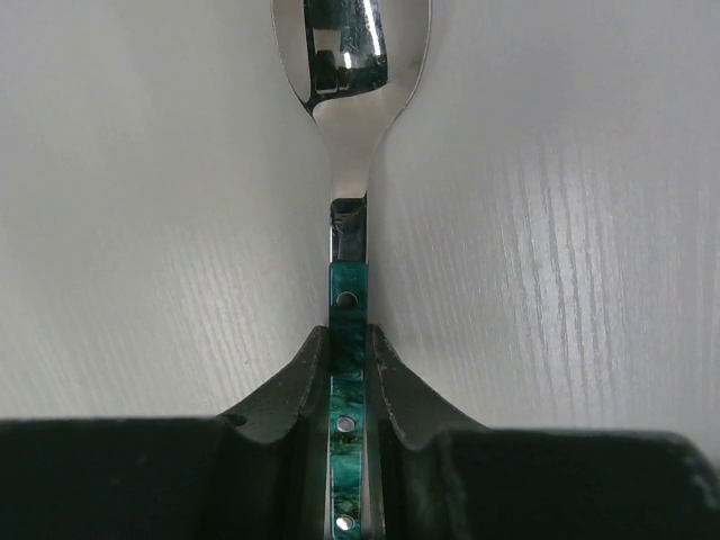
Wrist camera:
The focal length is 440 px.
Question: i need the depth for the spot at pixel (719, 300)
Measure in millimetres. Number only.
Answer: 131

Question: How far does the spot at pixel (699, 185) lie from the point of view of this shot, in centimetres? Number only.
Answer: 12.2

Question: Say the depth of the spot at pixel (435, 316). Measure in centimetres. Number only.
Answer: 14.2

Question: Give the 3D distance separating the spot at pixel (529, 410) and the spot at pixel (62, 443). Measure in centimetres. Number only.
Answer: 14.4

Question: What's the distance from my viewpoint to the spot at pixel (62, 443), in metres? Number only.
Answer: 0.033

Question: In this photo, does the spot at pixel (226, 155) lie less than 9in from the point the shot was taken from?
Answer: yes

